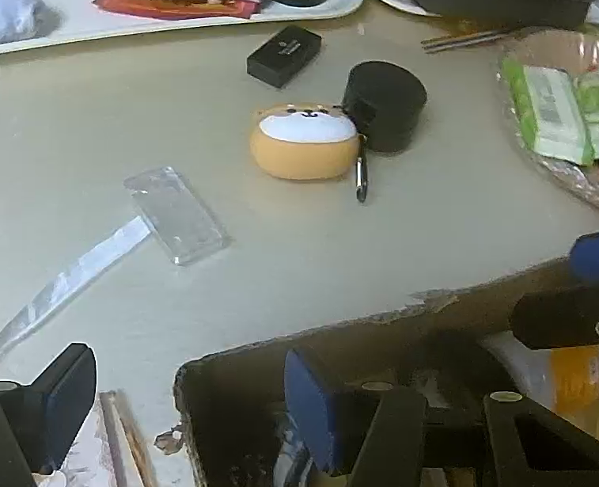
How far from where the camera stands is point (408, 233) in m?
0.38

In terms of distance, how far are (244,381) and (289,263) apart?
4.29 inches

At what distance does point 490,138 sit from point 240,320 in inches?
10.07

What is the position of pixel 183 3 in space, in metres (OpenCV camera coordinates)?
(-0.093, -0.204, 0.464)

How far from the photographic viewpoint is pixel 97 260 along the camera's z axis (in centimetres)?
32.2

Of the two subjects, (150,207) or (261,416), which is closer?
(261,416)

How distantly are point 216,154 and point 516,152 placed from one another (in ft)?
0.77

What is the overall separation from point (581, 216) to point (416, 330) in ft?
0.73

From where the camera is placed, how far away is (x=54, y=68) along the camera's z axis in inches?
16.19

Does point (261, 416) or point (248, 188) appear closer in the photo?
point (261, 416)

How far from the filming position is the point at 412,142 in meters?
0.42

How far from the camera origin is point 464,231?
385mm

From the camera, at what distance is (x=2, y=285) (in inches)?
11.85

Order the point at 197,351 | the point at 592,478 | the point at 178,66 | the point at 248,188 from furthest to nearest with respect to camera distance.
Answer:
1. the point at 178,66
2. the point at 248,188
3. the point at 197,351
4. the point at 592,478

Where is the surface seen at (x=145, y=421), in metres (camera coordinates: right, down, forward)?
(-0.074, 0.089, 0.275)

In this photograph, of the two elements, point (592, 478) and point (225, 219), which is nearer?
point (592, 478)

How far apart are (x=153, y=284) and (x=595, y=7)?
1.995 ft

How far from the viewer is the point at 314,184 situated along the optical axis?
38.5 centimetres

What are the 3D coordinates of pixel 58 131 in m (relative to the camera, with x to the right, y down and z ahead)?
(-0.164, -0.078, 0.375)

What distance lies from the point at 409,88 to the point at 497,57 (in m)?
0.18

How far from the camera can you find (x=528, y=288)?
28.8 centimetres

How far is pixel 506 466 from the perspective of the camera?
0.08 meters

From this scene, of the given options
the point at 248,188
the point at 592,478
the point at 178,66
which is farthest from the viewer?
the point at 178,66
